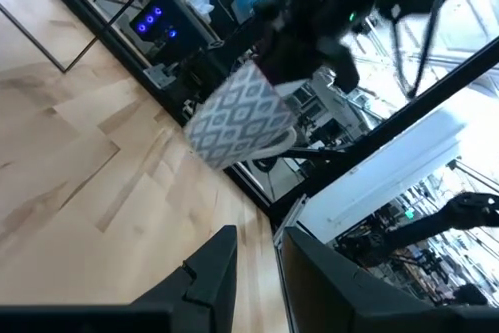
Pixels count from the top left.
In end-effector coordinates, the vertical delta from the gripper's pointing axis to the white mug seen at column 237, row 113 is 9 mm up.
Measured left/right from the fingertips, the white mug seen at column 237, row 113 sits 5 mm to the left.
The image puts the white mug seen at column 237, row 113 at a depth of 323 mm.
